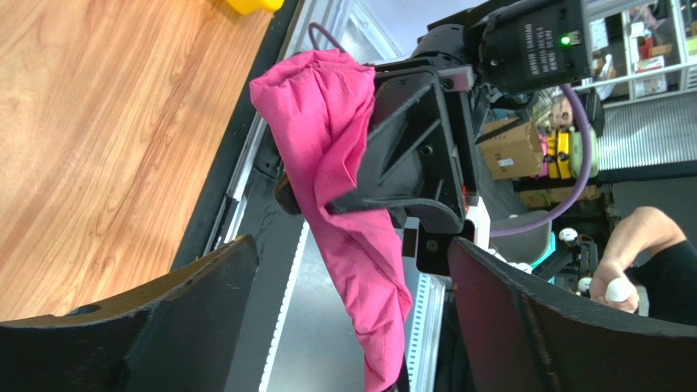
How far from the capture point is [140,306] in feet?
0.240

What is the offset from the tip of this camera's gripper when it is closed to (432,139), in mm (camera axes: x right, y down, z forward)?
(40, -49, 26)

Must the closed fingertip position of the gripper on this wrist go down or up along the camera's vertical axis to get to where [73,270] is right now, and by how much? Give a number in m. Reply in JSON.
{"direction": "down", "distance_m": 0.044}

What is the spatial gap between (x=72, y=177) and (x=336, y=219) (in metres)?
0.305

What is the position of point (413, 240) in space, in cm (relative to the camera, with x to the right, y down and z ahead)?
(4.4, 3.1, 26.1)

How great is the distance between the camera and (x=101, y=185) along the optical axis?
0.328 m

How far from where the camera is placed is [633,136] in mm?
3719

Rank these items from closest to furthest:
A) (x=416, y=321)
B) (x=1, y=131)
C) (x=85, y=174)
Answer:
(x=1, y=131) → (x=85, y=174) → (x=416, y=321)

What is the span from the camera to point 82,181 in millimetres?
317

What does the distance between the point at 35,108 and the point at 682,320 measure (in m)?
1.249

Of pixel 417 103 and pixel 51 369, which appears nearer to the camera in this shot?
pixel 51 369

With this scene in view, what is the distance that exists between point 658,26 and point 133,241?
516.9 cm

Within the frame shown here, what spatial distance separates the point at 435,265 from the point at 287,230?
11.08 inches

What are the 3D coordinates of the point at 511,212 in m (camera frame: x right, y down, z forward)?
(1.742, 0.139, 3.878)

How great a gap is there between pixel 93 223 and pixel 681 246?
1.254m

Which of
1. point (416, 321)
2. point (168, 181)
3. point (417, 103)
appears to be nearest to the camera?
point (417, 103)

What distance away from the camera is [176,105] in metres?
0.388

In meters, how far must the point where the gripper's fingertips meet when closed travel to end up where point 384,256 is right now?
0.015

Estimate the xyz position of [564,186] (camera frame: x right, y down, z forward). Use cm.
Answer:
(237.8, -14.5, 394.3)

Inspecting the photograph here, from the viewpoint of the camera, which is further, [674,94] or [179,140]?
[674,94]

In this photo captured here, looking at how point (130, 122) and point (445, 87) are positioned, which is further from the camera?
point (130, 122)

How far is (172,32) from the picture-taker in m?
0.390

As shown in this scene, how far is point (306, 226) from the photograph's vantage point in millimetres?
518

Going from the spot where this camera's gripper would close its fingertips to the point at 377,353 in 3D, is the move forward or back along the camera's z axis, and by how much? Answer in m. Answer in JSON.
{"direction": "forward", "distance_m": 0.030}

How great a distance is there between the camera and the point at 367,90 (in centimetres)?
13.4

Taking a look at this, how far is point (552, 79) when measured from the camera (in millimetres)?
209

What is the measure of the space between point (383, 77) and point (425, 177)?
2.20 inches
